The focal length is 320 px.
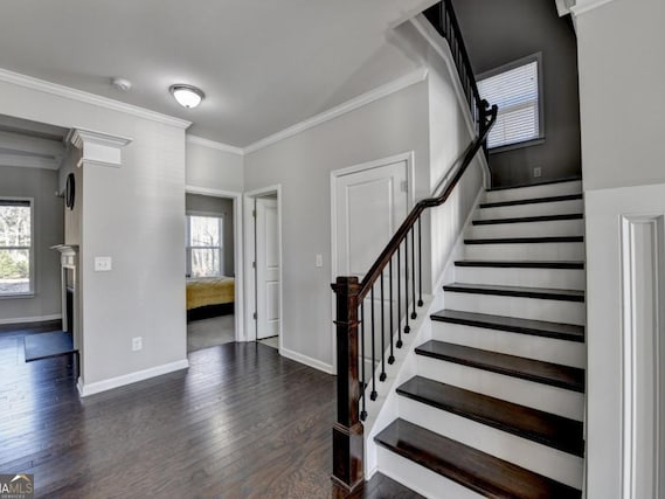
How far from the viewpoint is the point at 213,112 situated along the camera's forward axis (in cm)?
331

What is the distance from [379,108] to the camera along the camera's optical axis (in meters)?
2.91

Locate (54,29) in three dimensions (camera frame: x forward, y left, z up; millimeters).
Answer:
(2074, 1790, 1414)

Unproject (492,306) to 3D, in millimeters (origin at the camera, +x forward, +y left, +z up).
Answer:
(2221, -1106, -396)

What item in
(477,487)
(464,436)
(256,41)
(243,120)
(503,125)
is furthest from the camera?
(503,125)

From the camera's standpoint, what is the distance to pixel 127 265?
314 cm

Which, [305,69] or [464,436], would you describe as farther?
[305,69]

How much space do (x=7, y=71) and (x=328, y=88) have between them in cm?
254

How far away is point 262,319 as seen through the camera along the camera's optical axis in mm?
4517

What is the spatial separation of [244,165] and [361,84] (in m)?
2.19

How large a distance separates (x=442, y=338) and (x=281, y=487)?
1.33 m

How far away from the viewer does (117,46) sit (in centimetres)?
224

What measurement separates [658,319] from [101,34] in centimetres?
322

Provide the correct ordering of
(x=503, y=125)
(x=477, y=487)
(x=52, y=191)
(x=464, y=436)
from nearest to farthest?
(x=477, y=487) → (x=464, y=436) → (x=503, y=125) → (x=52, y=191)

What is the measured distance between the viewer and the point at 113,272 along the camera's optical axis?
3050 mm

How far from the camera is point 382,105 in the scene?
9.47ft

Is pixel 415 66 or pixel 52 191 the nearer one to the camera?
pixel 415 66

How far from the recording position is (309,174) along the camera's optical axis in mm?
3545

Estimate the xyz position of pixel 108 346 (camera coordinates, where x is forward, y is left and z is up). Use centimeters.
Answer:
(299, 208, -90)

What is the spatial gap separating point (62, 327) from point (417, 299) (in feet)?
18.6

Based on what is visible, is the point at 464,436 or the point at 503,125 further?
the point at 503,125

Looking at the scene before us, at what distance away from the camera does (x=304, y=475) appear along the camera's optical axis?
5.94 feet

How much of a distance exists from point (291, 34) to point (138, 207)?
87.0 inches
